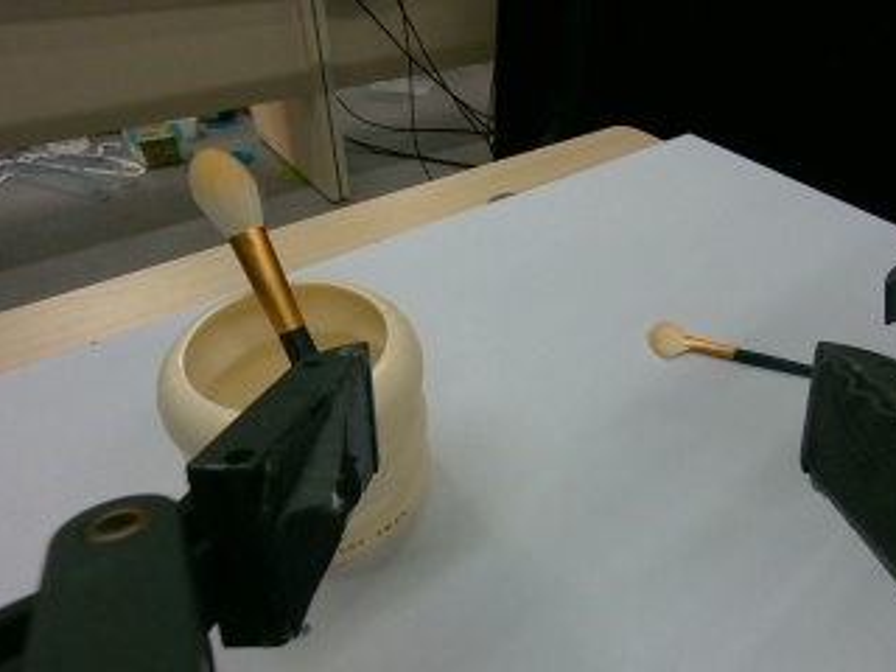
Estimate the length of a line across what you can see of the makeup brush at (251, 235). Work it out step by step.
Actual size ≈ 8.6 cm
Opposite edges: (201, 150), (309, 333)
Size in pixels = √((309 - 201)² + (333 - 150)²) = 212 px
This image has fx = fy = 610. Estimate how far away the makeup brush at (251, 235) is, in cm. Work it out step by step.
Distance from the camera = focal length · actual size / size in pixels = 610 · 8.6 / 212 = 24.7 cm
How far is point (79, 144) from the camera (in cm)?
204.1
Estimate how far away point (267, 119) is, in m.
1.981
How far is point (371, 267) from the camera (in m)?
0.456
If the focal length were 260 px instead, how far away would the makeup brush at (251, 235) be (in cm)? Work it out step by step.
Distance from the camera = focal length · actual size / size in pixels = 260 · 8.6 / 212 = 10.5 cm
